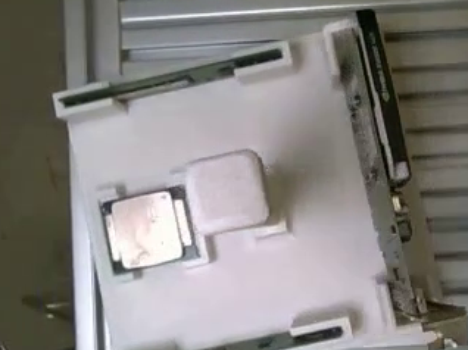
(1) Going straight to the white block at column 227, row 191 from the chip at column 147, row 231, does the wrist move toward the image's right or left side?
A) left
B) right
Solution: B) right
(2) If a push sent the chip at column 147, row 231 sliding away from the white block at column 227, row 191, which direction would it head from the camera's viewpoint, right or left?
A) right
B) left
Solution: B) left
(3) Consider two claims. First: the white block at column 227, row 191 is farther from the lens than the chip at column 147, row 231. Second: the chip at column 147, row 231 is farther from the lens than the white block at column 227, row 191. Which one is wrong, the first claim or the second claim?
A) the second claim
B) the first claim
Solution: B) the first claim
